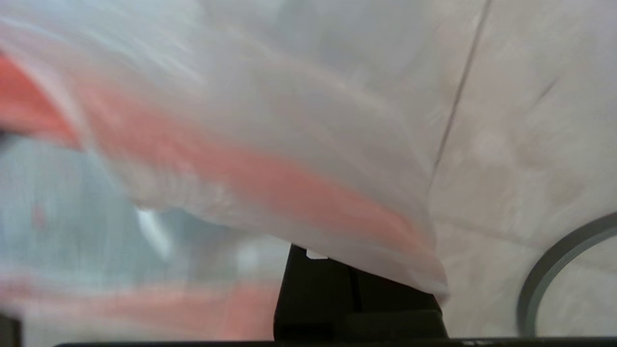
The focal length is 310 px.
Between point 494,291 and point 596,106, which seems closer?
point 596,106

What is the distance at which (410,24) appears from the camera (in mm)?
313

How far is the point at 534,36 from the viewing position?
28.2cm

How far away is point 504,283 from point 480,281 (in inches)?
0.90

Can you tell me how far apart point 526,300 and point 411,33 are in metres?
0.299

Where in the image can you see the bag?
(289,159)

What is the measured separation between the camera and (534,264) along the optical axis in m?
0.314

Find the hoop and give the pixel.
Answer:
(544, 270)

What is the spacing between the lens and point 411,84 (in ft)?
1.061

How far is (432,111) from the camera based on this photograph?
32.2 cm

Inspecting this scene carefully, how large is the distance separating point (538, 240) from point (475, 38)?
209 millimetres

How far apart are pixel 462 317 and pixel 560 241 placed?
12.9 centimetres

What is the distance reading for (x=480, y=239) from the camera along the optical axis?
1.071ft

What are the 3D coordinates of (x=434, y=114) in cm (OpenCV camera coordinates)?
(13.0, -6.2, 32.1)

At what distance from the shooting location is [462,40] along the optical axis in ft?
0.987

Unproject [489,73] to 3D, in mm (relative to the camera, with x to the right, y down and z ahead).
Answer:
(174, -98, 298)

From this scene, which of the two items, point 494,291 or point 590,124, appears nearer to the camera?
point 590,124

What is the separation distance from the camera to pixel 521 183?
12.01 inches
